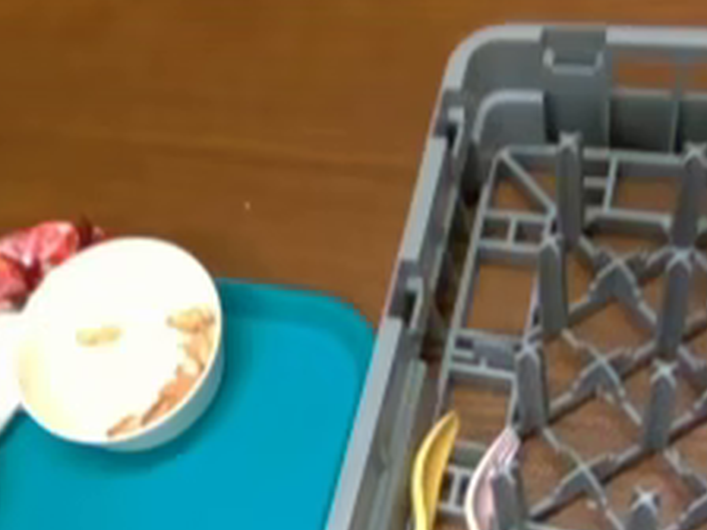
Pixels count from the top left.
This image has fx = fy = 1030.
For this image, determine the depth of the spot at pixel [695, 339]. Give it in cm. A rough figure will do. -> 52 cm
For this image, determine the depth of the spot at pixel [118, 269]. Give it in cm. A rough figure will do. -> 57 cm
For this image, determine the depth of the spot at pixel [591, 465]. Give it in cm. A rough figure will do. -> 48 cm
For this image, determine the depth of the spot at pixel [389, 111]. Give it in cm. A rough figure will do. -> 64 cm
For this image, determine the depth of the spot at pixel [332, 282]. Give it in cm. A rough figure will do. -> 58 cm
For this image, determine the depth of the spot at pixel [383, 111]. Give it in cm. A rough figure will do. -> 64 cm
